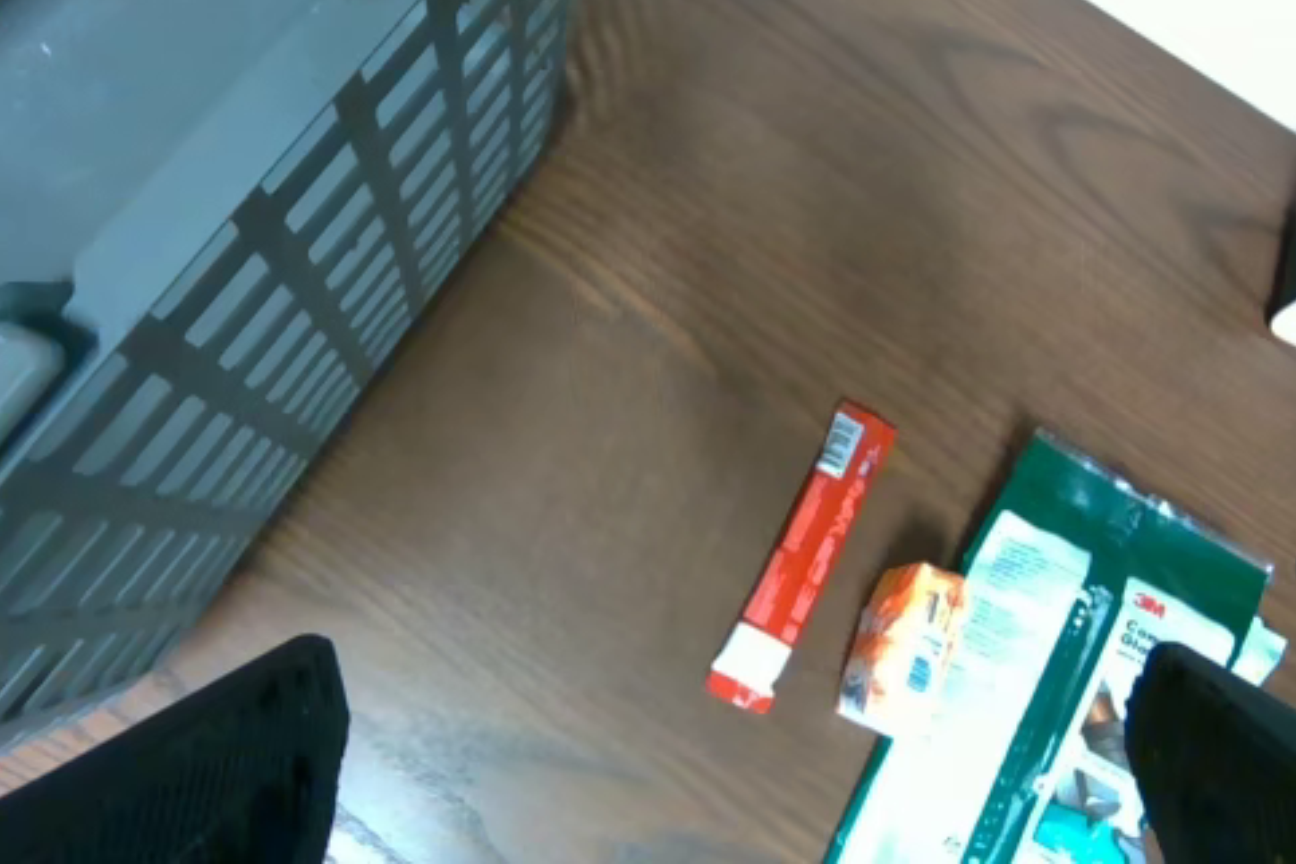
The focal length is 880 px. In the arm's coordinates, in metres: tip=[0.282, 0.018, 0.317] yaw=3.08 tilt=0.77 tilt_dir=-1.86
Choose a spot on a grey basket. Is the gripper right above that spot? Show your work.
Grey basket: at (162, 352)
Going straight down, the gripper lands at: (589, 648)
Gap right in the image ≈ -0.113 m
Gap up in the image ≈ 0.068 m
Image right, in the arm's axes = (cos(yaw), sin(yaw)) = (cos(3.08), sin(3.08)) = (-0.998, 0.062)
Image up, in the arm's axes = (-sin(yaw), cos(yaw)) = (-0.062, -0.998)
Move = gap right × image right + gap up × image up = -0.113 × (-0.998, 0.062) + 0.068 × (-0.062, -0.998) = (0.109, -0.075) m
Target = tip + move = (0.282, 0.018) + (0.109, -0.075) = (0.391, -0.057) m
Distance to move = √(0.109² + (-0.075)²) = 0.132 m
Lined up (within 0.02 m)? 0.132 ≥ 0.02, so no
